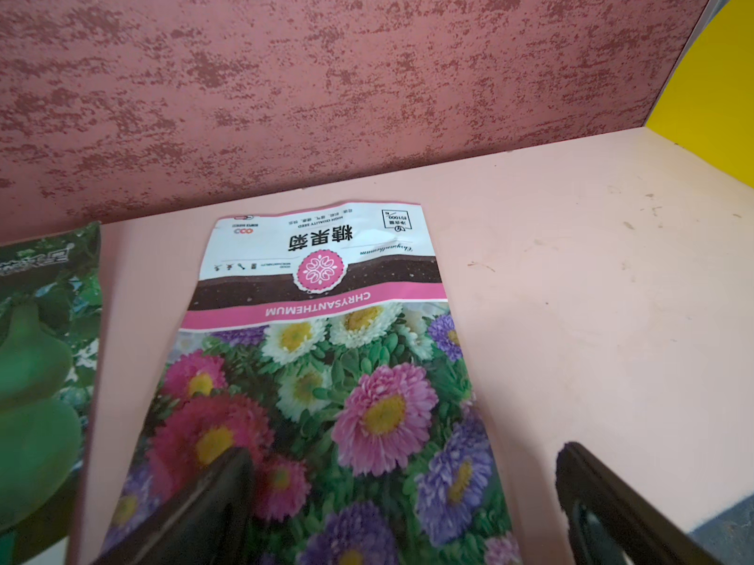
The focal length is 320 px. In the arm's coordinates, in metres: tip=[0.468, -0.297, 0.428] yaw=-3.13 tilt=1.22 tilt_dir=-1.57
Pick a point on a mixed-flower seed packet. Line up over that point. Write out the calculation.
Mixed-flower seed packet: at (316, 367)
Going straight down, the gripper lands at: (403, 464)
Gap right in the image ≈ -0.033 m
Gap up in the image ≈ 0.030 m
Image right, in the arm's axes = (cos(yaw), sin(yaw)) = (cos(-3.13), sin(-3.13)) = (-1.000, -0.012)
Image up, in the arm's axes = (-sin(yaw), cos(yaw)) = (0.012, -1.000)
Move = gap right × image right + gap up × image up = -0.033 × (-1.000, -0.012) + 0.030 × (0.012, -1.000) = (0.033, -0.030) m
New position = tip + move = (0.468, -0.297) + (0.033, -0.030) = (0.501, -0.327) m
Distance to move = √(0.033² + (-0.030)²) = 0.045 m
Lined up before the move (within 0.02 m)? 0.045 ≥ 0.02, so no
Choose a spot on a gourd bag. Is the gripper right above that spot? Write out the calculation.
Gourd bag: at (27, 293)
Going straight down, the gripper lands at: (403, 464)
Gap right in the image ≈ -0.156 m
Gap up in the image ≈ 0.058 m
Image right, in the arm's axes = (cos(yaw), sin(yaw)) = (cos(-3.13), sin(-3.13)) = (-1.000, -0.012)
Image up, in the arm's axes = (-sin(yaw), cos(yaw)) = (0.012, -1.000)
Move = gap right × image right + gap up × image up = -0.156 × (-1.000, -0.012) + 0.058 × (0.012, -1.000) = (0.157, -0.056) m
New position = tip + move = (0.468, -0.297) + (0.157, -0.056) = (0.625, -0.353) m
Distance to move = √(0.157² + (-0.056)²) = 0.167 m
Lined up (within 0.02 m)? 0.167 ≥ 0.02, so no
